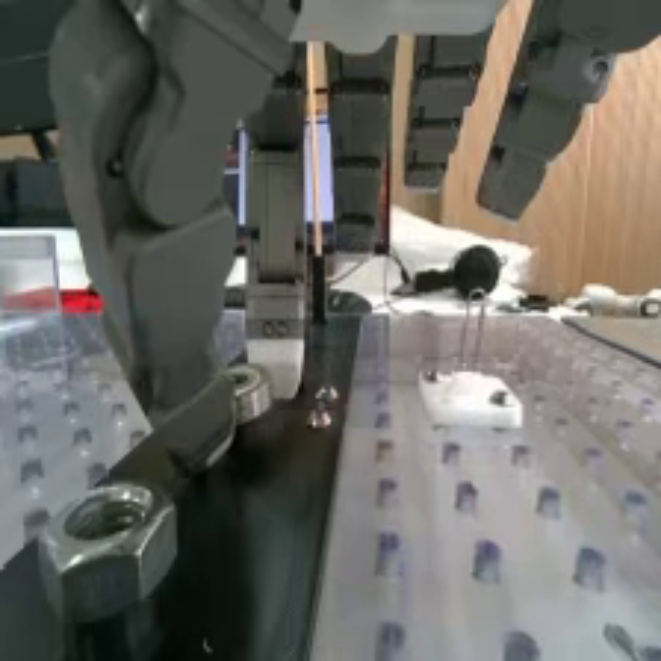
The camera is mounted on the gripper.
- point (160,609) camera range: 3 in
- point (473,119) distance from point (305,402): 100 in
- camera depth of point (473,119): 93 in
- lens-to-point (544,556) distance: 4 in
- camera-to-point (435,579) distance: 4 in
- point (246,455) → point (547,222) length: 105 in
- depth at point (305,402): 6 in
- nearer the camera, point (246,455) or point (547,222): point (246,455)
